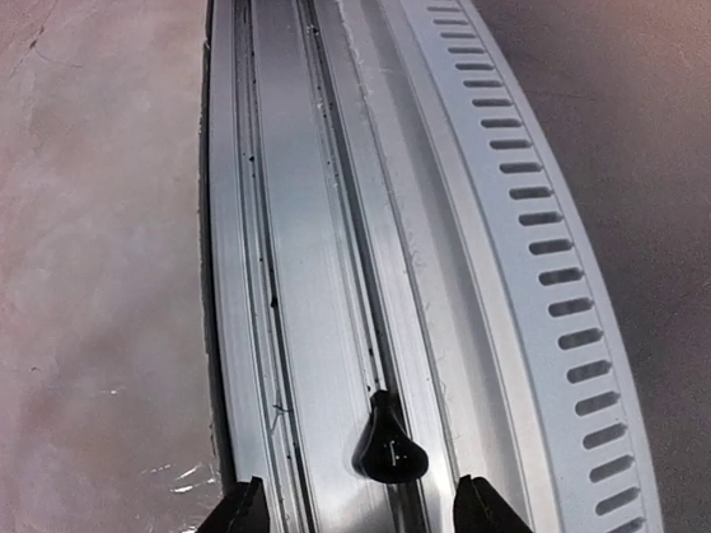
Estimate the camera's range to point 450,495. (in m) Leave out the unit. 0.111
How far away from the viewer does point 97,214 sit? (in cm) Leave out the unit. 13.8
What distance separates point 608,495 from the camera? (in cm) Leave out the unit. 11.2
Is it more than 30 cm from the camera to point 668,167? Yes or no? No.
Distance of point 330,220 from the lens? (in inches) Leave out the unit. 5.6
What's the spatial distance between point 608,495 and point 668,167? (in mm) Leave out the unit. 143
